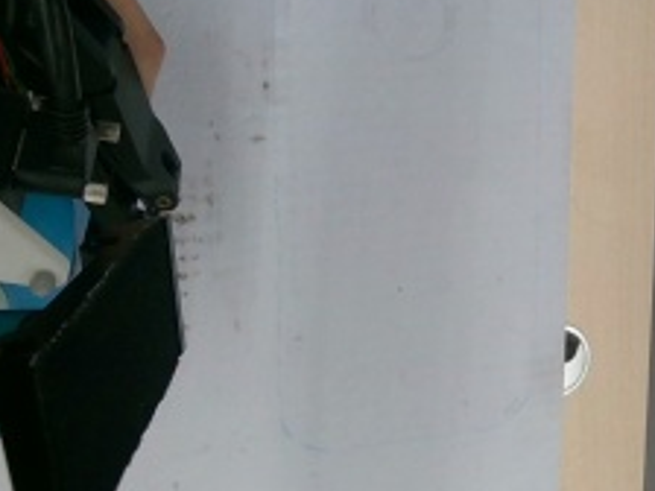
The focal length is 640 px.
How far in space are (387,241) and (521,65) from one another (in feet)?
0.489

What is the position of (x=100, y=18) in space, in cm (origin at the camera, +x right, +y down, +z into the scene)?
(-6.5, -6.5, 18.2)

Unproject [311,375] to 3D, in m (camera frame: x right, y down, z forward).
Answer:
(-0.009, 0.082, 0.408)

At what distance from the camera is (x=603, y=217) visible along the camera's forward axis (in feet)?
1.552

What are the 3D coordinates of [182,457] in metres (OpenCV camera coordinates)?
(-0.087, 0.127, 0.395)

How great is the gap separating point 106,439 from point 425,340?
14.14 inches

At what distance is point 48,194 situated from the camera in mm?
178

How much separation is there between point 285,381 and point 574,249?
0.237m

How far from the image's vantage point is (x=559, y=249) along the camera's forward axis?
1.446 ft

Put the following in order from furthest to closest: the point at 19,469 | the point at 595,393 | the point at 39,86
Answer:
the point at 595,393, the point at 39,86, the point at 19,469

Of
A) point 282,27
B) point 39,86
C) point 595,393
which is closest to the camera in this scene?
point 39,86

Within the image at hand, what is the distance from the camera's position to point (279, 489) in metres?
0.414

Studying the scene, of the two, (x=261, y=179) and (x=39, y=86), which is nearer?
(x=39, y=86)

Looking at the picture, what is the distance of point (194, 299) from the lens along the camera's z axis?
0.383 m

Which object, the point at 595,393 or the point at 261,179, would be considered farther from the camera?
the point at 595,393

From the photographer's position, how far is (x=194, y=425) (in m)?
0.394

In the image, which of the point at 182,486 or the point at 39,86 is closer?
the point at 39,86

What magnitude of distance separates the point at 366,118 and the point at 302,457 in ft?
0.719

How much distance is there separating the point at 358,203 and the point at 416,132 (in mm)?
59

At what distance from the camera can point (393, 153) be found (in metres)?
0.400

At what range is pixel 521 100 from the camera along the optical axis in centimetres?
41.7

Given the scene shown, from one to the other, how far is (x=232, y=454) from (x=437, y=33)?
29.4 centimetres

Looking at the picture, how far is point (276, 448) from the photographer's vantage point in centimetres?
40.9
